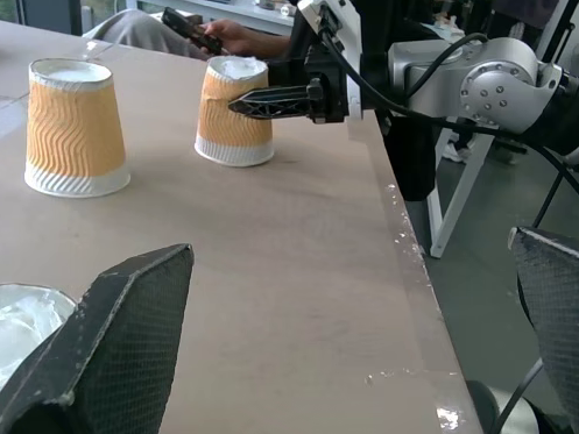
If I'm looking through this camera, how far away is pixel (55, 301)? 152 mm
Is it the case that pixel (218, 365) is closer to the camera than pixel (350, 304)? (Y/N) Y
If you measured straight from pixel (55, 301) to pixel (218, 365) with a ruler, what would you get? 107 mm
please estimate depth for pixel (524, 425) 352 mm
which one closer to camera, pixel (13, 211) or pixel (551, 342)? Pixel (551, 342)
